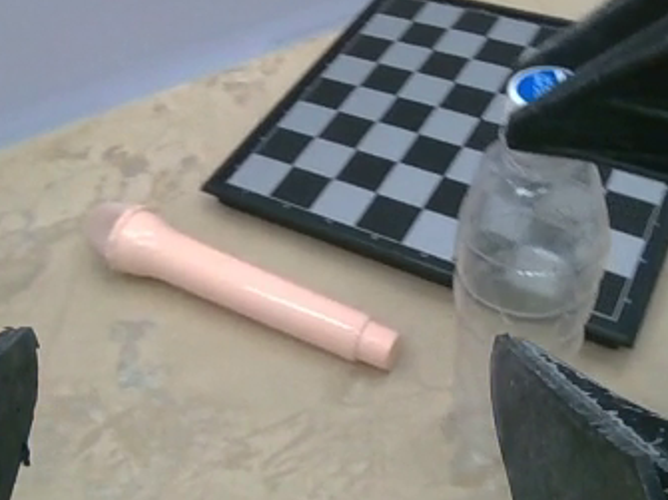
Prompt: Scanning the photo from top to bottom, which of the bottle near (535, 238) or the blue cap near (529, 84) would you reach last?
Response: The bottle

Prompt: If this photo were flipped left to right, which half would the blue cap near (529, 84) appear in, right or left?
Response: Left

Prompt: Sorting by position in the frame with the lowest in the image listed first, which of the bottle near (535, 238) or the blue cap near (529, 84) comes first?
Response: The bottle

